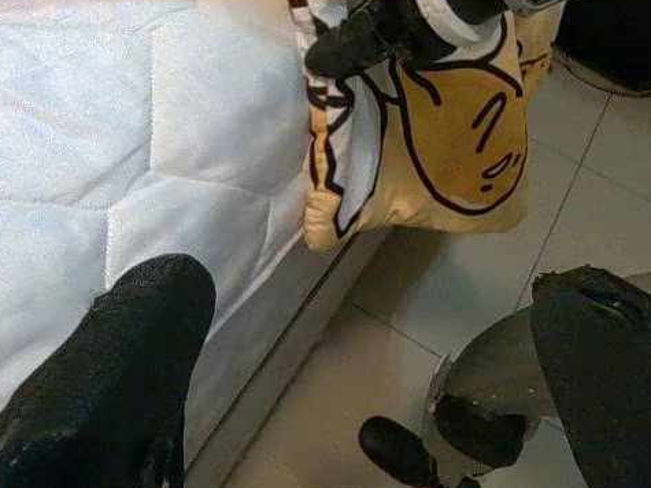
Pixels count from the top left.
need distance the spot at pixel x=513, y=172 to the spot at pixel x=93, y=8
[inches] 13.0 in
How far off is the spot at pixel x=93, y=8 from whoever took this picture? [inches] 12.6 in
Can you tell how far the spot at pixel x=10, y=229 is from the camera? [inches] 10.2 in
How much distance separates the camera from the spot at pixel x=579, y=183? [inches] 43.9 in
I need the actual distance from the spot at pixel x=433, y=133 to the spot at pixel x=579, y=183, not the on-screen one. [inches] 32.3 in
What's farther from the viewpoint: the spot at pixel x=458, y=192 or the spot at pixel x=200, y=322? the spot at pixel x=458, y=192
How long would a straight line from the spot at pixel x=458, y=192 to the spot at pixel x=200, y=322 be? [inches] 14.9 in
